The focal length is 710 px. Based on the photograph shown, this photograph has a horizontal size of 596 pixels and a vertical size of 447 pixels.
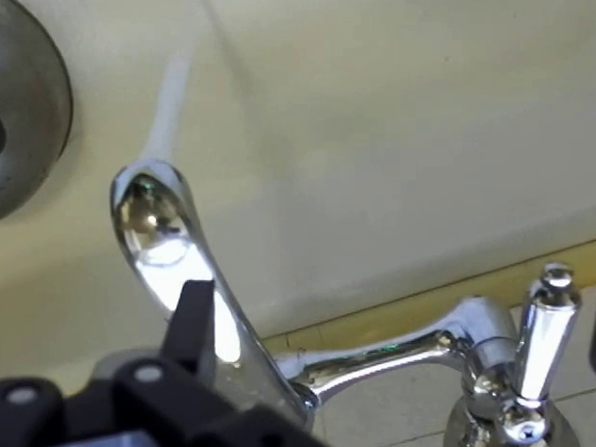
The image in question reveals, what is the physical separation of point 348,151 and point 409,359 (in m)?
0.299

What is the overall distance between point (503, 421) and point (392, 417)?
156 mm

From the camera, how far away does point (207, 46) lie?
0.574 meters

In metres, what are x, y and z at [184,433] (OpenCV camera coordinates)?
(-0.016, 0.029, 0.096)

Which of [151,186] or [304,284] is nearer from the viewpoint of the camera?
[151,186]

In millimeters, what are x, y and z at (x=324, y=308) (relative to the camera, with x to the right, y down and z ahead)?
(19, 62, 516)

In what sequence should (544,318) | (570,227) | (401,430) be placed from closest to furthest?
(544,318) → (401,430) → (570,227)

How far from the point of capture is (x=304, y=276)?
0.531 m

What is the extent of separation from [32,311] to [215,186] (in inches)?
7.64

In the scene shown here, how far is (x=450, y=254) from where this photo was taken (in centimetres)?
51.1

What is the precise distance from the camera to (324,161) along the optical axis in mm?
617

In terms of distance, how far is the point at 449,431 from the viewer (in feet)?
1.265

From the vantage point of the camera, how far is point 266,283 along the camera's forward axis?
0.539 metres

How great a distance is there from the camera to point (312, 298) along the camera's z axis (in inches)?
20.40

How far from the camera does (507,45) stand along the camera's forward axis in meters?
0.586

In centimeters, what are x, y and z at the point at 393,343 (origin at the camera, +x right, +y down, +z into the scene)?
(4.7, 5.9, 35.1)

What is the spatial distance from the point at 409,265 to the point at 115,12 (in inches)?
11.93

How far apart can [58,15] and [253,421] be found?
531 millimetres

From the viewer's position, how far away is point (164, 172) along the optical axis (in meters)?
0.237

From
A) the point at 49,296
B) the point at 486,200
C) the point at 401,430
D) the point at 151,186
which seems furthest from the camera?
the point at 49,296

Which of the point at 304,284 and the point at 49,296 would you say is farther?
the point at 49,296

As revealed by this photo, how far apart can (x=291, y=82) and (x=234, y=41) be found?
0.057 metres

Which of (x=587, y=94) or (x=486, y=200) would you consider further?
(x=587, y=94)
